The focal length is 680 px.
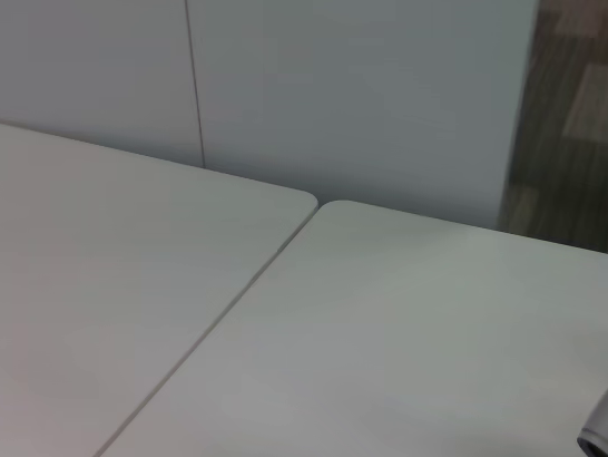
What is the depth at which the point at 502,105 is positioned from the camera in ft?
2.344

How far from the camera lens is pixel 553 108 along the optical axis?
287.2 centimetres

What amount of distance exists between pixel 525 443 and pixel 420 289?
0.197 meters

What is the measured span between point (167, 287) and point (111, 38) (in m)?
0.361

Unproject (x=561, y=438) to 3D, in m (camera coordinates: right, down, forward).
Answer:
(0.194, 0.158, 0.513)

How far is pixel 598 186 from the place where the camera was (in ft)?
7.616

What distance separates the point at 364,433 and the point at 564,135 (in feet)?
7.877

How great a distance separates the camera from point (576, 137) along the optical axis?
2.636m

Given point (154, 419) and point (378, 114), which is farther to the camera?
point (378, 114)

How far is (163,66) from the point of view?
0.852 metres

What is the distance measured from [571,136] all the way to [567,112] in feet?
0.768

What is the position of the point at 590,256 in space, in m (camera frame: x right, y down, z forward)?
(0.298, 0.030, 0.711)

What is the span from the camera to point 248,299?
663mm

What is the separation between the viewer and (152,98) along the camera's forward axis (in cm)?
88.6

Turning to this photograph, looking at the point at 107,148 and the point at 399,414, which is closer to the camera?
the point at 399,414

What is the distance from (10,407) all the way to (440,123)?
19.99 inches

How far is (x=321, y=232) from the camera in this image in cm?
76.2

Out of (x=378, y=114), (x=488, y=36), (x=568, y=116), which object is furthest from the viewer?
(x=568, y=116)

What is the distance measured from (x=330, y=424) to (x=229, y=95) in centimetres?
45.6

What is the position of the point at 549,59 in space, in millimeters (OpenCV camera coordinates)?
(1200, -826, 3356)

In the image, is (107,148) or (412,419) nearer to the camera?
(412,419)

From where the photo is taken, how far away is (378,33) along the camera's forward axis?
72.4cm

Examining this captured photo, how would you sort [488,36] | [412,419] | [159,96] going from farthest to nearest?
[159,96], [488,36], [412,419]
